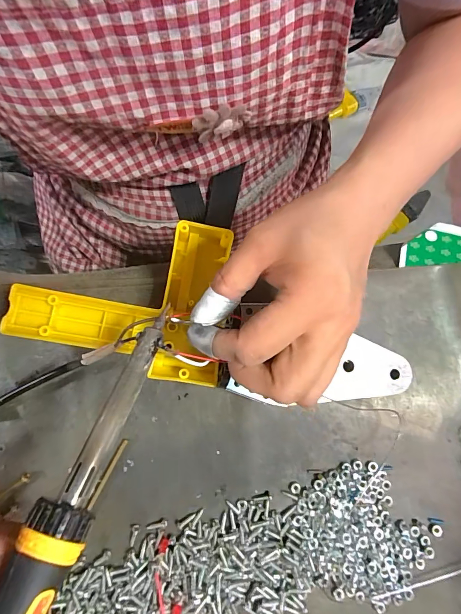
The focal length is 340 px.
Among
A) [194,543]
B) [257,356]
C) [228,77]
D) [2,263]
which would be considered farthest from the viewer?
[2,263]

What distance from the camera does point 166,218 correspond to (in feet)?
1.017

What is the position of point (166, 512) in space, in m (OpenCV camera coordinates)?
(-0.046, 0.147, 0.247)

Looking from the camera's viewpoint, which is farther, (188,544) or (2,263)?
(2,263)

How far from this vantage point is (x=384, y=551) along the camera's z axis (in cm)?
24.4

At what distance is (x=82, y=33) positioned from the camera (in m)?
0.155

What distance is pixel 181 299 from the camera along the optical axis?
0.257 metres

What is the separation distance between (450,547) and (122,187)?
15.21 inches

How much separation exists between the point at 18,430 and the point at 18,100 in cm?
21.7

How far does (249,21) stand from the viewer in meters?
0.160

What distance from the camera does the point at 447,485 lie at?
253 mm

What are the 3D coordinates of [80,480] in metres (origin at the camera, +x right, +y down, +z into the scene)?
(-0.063, 0.073, 0.145)

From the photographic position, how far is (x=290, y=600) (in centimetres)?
23.8

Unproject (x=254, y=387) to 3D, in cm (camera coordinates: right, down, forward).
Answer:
(1.2, 4.0, 17.2)

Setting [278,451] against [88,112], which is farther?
[278,451]

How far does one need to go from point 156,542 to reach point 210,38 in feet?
1.019

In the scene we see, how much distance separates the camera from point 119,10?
0.148 metres

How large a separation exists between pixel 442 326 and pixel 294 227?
17.9 centimetres

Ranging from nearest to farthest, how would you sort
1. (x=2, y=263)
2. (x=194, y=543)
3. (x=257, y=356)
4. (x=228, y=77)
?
(x=257, y=356) < (x=228, y=77) < (x=194, y=543) < (x=2, y=263)

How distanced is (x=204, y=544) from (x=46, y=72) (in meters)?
0.303

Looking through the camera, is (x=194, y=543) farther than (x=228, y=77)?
Yes

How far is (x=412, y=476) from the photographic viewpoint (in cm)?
25.3

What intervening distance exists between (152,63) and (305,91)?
9.4cm
